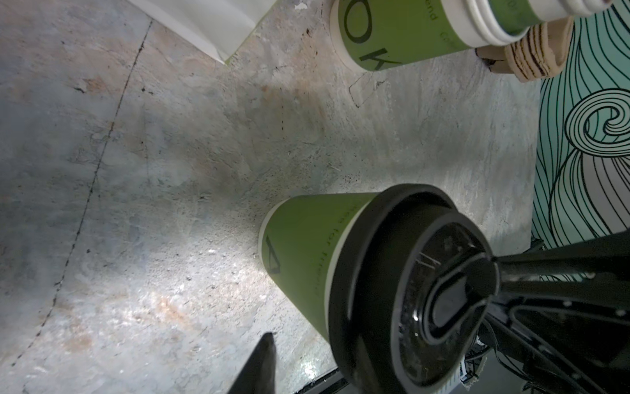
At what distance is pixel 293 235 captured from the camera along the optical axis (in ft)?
0.469

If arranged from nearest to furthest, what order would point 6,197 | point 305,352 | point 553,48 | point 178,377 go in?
point 6,197, point 178,377, point 305,352, point 553,48

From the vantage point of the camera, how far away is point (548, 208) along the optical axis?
557mm

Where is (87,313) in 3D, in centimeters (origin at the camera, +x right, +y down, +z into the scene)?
(-12.3, 5.9, 14.3)

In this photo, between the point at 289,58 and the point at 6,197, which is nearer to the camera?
the point at 6,197

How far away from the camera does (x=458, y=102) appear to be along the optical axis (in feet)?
1.088

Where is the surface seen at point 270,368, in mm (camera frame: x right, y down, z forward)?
(-14, 50, 82)

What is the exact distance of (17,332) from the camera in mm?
129

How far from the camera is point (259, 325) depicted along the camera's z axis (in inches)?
7.93

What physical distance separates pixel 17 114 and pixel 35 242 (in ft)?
0.187

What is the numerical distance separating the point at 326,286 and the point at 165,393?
0.484ft

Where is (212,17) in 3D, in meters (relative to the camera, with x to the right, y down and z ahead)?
(-0.048, -0.078, 0.121)

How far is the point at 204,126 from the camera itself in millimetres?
166

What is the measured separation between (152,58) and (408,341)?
0.183m

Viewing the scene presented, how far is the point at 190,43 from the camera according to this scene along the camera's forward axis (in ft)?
0.515

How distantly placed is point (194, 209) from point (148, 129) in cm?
5.1

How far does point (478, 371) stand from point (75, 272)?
507 millimetres

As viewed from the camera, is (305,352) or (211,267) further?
(305,352)

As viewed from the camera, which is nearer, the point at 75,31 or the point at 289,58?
the point at 75,31

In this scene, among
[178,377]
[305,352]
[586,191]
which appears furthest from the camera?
[586,191]

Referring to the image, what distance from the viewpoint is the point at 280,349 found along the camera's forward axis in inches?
8.41

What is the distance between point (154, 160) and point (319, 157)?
11.7 centimetres

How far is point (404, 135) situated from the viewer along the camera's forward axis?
0.913 feet
